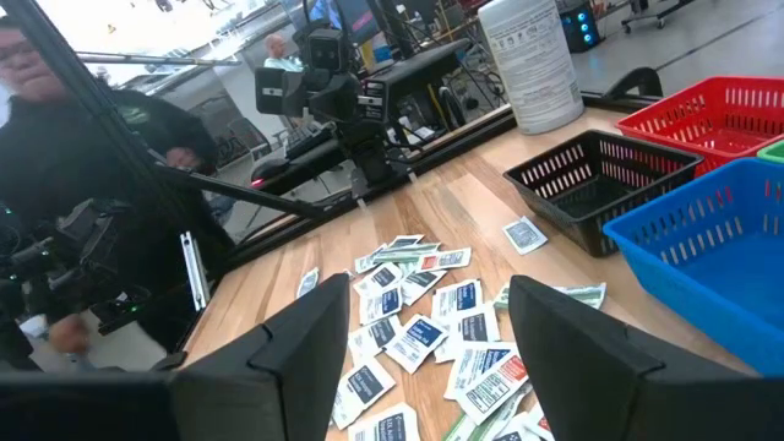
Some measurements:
Would cropping away the right half of this picture keep the part of the black bin seen at (605, 172) in view? No
If you kept only the pixel columns with index below width / 2, would the part of the black bin seen at (605, 172) still be visible? No
